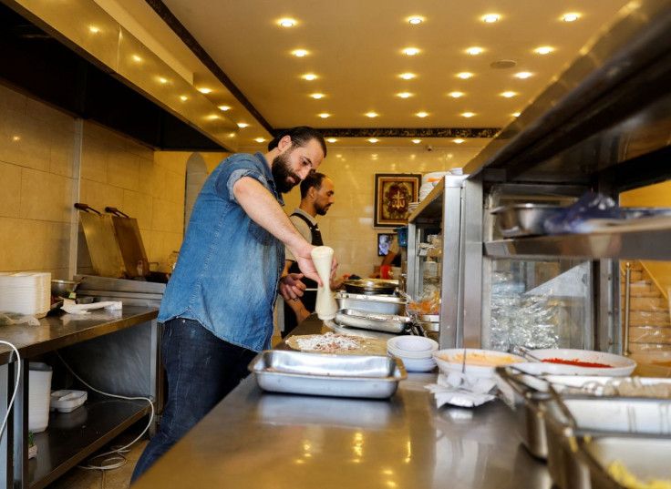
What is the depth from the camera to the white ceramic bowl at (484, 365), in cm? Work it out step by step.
Edges: (434, 353), (524, 361)
Physical size across the view ≈ 24.4 cm
Apparent size = √((524 - 434)² + (361 - 353)²) = 90 px
Focal length ≈ 540 px
Distance from the camera = focal length × physical size / apparent size = 540 × 24.4 / 90 = 146.4 cm
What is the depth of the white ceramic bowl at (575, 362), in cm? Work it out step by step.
Edges: (513, 364), (636, 366)
Physical size across the view ≈ 30.1 cm
Apparent size = √((636 - 513)² + (366 - 364)²) = 123 px
Distance from the camera = focal length × physical size / apparent size = 540 × 30.1 / 123 = 132.1 cm
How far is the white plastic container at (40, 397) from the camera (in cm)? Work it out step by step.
Edges: (40, 362), (38, 432)
Physical size across the view ≈ 36.6 cm
Apparent size = √((40 - 38)² + (432 - 362)²) = 70 px
Distance from the camera = focal length × physical size / apparent size = 540 × 36.6 / 70 = 282.3 cm
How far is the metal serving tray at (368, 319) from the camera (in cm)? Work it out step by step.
Edges: (335, 316), (409, 325)
Physical size across the view ≈ 34.8 cm
Apparent size = √((409 - 335)² + (325 - 316)²) = 75 px
Distance from the camera = focal length × physical size / apparent size = 540 × 34.8 / 75 = 250.6 cm
